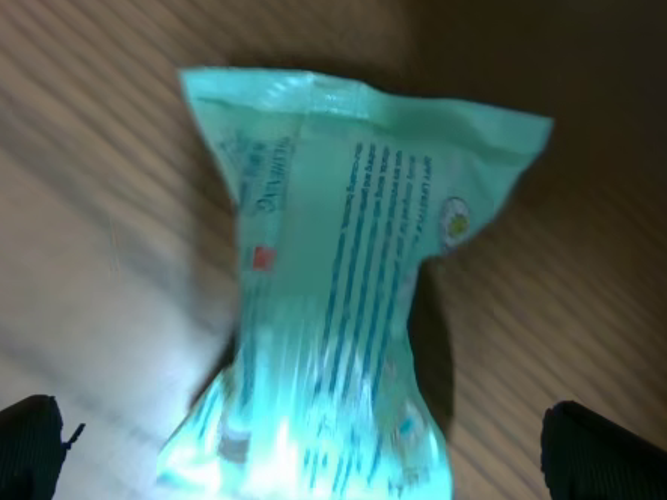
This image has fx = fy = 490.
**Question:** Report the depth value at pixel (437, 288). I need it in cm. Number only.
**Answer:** 15.4

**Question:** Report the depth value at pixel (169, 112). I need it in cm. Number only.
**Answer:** 14.4

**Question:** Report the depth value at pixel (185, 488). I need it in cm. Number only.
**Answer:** 16.1

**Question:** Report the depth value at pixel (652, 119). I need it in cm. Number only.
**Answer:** 14.9

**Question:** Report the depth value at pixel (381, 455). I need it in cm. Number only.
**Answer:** 11.6

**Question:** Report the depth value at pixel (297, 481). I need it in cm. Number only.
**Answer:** 12.3

